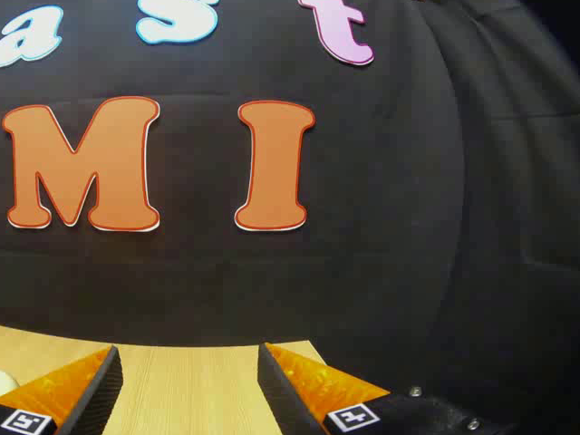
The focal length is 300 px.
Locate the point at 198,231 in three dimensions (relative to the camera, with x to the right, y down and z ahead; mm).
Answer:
(-188, 33, 585)

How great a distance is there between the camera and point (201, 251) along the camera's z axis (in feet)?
1.963

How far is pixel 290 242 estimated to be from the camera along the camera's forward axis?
658 mm

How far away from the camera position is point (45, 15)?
13.44 inches

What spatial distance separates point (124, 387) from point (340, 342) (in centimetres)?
58.9

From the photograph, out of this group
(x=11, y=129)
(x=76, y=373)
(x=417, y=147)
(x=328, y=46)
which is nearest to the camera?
(x=76, y=373)

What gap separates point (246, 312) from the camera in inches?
26.56

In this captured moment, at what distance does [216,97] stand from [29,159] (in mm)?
427

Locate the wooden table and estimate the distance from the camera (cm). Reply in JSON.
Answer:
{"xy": [188, 411], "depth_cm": 42.6}

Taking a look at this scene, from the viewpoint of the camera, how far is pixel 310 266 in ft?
2.269

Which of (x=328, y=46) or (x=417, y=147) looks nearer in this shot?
(x=328, y=46)

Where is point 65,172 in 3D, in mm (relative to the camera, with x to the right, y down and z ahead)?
(-440, -110, 453)

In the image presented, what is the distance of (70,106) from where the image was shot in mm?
426

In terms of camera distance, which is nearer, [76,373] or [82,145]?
[76,373]

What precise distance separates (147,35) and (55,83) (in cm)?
23.2

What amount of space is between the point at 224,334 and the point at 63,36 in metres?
0.916

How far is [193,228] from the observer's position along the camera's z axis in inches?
22.81

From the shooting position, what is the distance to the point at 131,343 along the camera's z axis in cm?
60.9
